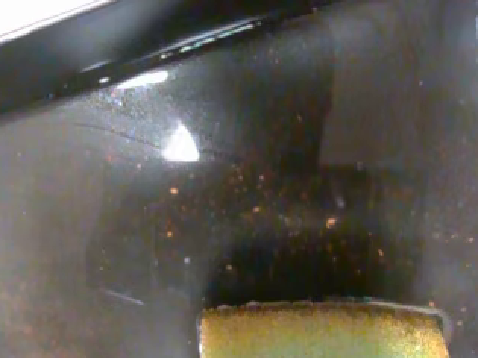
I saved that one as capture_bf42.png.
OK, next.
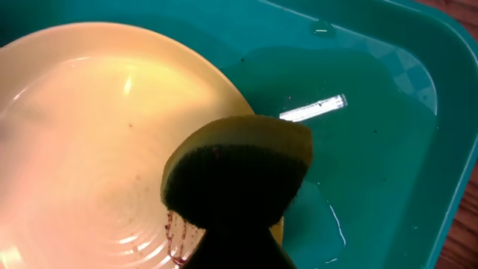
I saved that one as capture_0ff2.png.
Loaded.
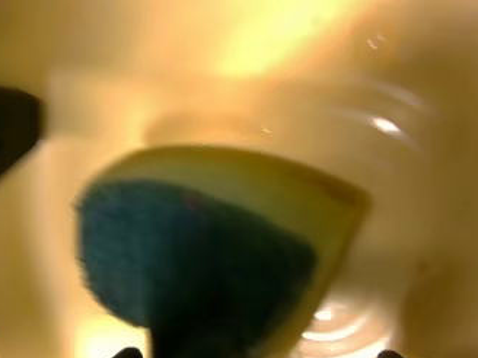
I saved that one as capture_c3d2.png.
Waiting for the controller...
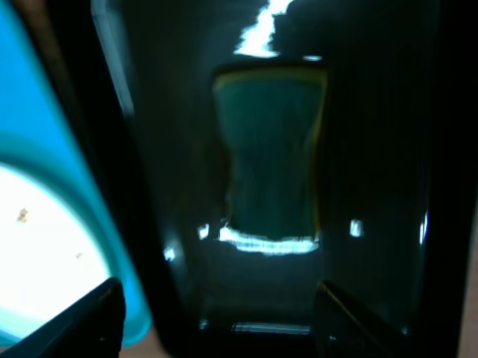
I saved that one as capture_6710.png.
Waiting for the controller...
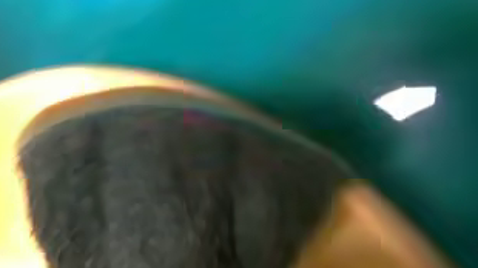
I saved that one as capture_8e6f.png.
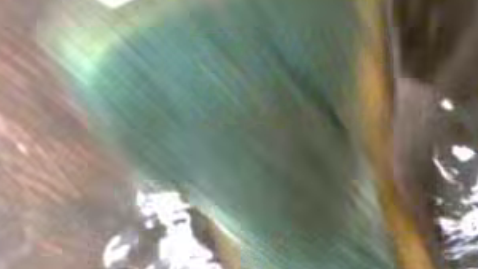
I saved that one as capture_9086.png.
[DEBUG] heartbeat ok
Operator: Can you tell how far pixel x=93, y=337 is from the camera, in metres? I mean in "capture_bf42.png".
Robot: ~0.129 m.
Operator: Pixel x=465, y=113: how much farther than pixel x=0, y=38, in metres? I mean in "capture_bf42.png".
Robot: ~0.028 m.
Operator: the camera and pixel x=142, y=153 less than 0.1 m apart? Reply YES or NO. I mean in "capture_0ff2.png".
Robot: NO.
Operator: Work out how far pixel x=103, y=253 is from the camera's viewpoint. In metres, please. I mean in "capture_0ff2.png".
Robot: ~0.141 m.
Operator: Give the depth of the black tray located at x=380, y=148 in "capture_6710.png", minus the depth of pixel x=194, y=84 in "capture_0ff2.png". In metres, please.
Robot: 0.051 m.
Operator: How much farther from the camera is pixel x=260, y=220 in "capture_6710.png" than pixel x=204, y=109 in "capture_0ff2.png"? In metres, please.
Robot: 0.087 m.
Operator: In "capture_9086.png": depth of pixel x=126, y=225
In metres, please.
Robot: ~0.131 m.
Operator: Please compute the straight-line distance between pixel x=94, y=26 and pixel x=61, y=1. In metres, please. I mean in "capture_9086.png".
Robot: ~0.009 m.
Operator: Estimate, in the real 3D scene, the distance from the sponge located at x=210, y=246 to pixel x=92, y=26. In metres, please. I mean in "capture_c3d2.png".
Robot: ~0.066 m.
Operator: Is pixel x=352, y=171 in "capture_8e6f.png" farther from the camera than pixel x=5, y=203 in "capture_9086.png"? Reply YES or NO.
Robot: NO.
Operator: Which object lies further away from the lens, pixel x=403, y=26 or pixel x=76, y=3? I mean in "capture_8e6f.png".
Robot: Pixel x=76, y=3.
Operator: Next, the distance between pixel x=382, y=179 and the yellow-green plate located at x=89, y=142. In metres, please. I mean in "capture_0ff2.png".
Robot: ~0.169 m.
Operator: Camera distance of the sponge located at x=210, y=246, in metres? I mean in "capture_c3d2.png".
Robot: ~0.095 m.
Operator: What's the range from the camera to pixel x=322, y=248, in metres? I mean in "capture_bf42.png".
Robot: ~0.123 m.
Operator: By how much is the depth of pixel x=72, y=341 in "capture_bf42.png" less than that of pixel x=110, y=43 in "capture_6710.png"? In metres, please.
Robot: 0.059 m.
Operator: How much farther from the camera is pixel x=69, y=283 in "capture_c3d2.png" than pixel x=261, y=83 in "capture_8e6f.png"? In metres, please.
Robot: 0.030 m.
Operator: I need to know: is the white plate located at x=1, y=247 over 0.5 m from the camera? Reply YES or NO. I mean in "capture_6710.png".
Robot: NO.
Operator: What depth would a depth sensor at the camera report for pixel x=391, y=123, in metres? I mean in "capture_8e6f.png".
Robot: ~0.104 m.
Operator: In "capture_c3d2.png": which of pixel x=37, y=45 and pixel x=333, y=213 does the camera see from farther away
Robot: Pixel x=37, y=45.
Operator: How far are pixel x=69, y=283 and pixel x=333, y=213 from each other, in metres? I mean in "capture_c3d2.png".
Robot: ~0.087 m.
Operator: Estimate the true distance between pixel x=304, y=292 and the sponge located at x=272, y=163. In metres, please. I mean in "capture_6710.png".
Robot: ~0.106 m.
